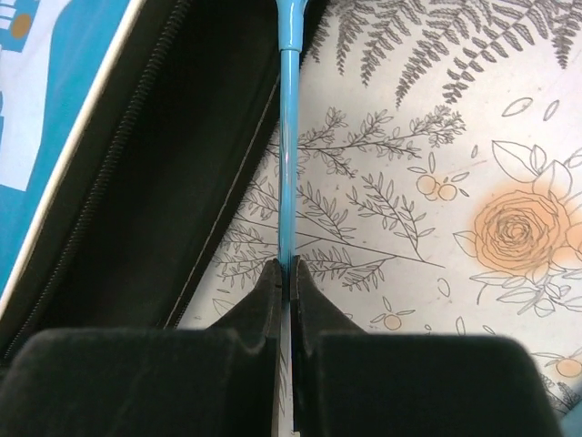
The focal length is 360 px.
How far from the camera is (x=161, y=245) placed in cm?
19.2

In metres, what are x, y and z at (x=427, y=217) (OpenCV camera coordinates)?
(0.067, -0.003, 0.176)

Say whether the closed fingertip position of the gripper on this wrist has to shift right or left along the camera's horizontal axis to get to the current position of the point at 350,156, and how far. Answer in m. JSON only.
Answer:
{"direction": "right", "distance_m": 0.031}

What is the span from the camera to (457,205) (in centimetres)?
17.1

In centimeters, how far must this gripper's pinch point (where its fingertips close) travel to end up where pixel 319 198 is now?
5.1

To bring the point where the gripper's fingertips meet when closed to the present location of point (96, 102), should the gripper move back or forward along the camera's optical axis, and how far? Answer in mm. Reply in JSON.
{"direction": "back", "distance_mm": 46}

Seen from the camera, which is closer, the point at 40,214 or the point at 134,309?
the point at 40,214

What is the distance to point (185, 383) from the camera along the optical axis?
31 mm

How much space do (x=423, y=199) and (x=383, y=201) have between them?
0.75 inches

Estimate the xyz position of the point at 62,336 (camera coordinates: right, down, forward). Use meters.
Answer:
(-0.022, 0.011, 0.034)

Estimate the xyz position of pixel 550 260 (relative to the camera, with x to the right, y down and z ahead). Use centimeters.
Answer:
(12.3, 1.8, 16.8)

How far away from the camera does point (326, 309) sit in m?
0.092

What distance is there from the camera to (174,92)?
158 millimetres

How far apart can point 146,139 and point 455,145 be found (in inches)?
5.62

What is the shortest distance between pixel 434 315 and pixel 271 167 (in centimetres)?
11.6

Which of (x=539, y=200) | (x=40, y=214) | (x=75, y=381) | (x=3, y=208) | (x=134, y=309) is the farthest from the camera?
(x=134, y=309)

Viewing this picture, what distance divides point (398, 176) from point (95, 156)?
0.130 meters

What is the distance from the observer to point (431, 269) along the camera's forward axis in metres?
0.182

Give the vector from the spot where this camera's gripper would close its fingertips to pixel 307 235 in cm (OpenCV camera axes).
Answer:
(1.0, -1.2, 4.4)

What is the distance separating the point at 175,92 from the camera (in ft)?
0.520

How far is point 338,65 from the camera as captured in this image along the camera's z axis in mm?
167

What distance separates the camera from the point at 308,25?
16.1 centimetres

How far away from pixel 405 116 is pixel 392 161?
2.2 cm

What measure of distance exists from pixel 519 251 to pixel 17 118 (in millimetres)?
226

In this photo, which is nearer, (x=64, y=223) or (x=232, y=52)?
(x=64, y=223)

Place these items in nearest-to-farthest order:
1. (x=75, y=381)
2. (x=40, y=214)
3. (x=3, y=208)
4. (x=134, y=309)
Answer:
(x=75, y=381) → (x=40, y=214) → (x=3, y=208) → (x=134, y=309)

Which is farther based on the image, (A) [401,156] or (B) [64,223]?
(A) [401,156]
